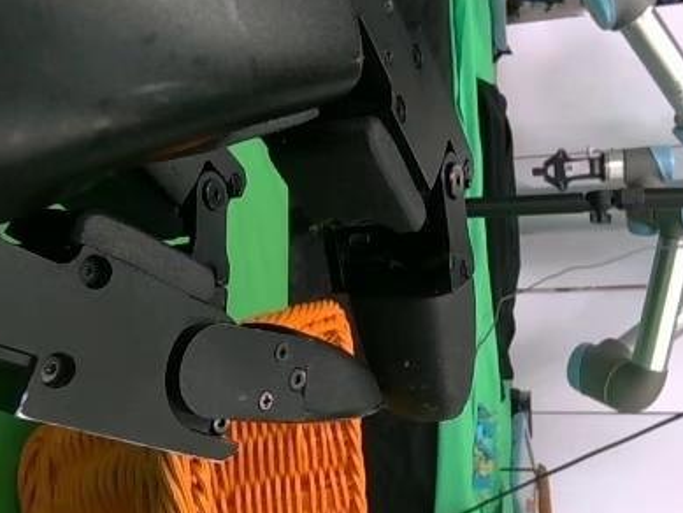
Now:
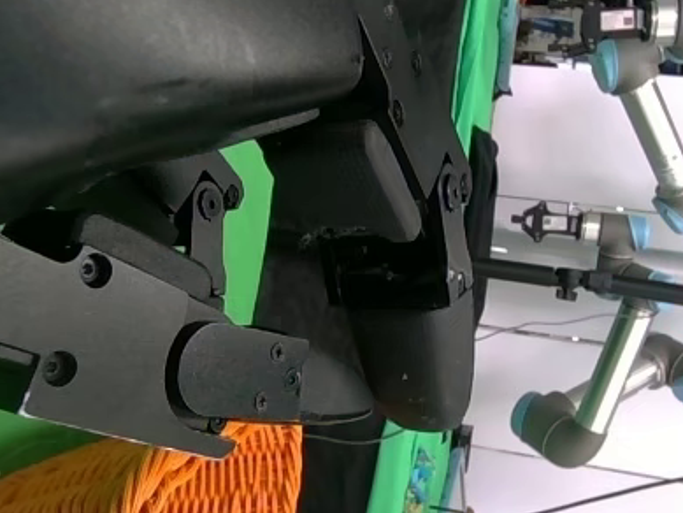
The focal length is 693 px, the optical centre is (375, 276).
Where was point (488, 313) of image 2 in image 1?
[526, 267]
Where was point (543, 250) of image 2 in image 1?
[570, 189]
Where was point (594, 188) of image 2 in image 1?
[611, 132]
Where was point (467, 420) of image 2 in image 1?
[524, 386]
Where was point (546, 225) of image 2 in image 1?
[569, 172]
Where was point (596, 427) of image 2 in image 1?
[655, 366]
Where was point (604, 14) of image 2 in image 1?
out of view
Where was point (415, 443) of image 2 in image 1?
[474, 399]
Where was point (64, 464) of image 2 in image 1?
hidden
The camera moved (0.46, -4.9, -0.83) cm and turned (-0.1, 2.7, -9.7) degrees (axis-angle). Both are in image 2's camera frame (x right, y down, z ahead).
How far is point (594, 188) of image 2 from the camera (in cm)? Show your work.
Match in image 1: (611, 132)
Lens distortion: small
Without the rotation = (611, 132) rotated by (0.1, -2.7, 9.7) degrees = (596, 171)
Parallax in y = 171 - 188 = -17 px
Pixels from centre = 171 - 276 = -105 px
Depth = (focal length * move down - pixels from centre * move ahead) / parallax = (693 * (-4.9) - (-105) * (-0.83)) / (-17) = (-3395.7 - 87.15) / (-17) = -3482.85 / (-17) = 204.9 cm
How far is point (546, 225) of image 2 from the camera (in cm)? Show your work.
Match in image 1: (569, 172)
Lens distortion: small
Without the rotation = (569, 172) rotated by (0.1, -2.7, 9.7) degrees = (549, 203)
Parallax in y = 203 - 225 = -22 px
Pixels from centre = 203 - 276 = -73 px
Depth = (focal length * move down - pixels from centre * move ahead) / parallax = (693 * (-4.9) - (-73) * (-0.83)) / (-22) = (-3395.7 - 60.59) / (-22) = -3456.29 / (-22) = 157.1 cm
